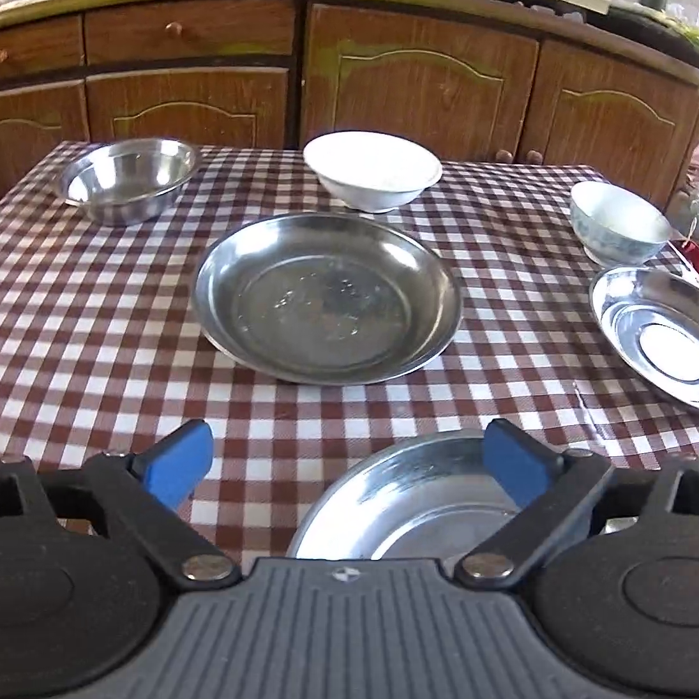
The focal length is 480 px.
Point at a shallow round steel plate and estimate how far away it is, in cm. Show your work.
Pixel: (304, 297)
Endpoints: (193, 289), (461, 308)
Apparent size = sqrt((461 - 193)^2 + (308 - 289)^2) = 269 px
Physical size: about 20.6 cm
Distance from the camera = focal length * physical size / apparent size = 480 * 20.6 / 269 = 36.8 cm
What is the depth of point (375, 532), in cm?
23.9
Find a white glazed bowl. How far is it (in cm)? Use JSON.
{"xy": [375, 170], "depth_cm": 55.0}
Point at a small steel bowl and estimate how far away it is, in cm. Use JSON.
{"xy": [126, 182], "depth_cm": 49.5}
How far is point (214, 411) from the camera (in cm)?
30.2
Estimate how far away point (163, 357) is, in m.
0.332
